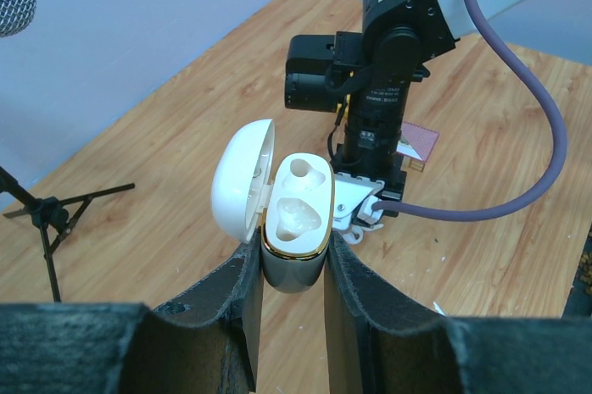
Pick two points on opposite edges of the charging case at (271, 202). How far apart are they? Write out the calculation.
Actual span: about 4.2 cm
Opposite edges: (219, 163), (328, 245)
Apparent span = sqrt((328 - 219)^2 + (245 - 163)^2) = 136 px
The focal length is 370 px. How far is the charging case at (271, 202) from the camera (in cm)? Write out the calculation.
Distance = focal length * actual span / apparent span = 370 * 4.2 / 136 = 11.4 cm
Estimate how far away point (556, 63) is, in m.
0.644
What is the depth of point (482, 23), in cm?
25.6
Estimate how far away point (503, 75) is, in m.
0.637
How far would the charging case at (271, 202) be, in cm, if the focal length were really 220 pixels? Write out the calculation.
Distance = focal length * actual span / apparent span = 220 * 4.2 / 136 = 6.8 cm
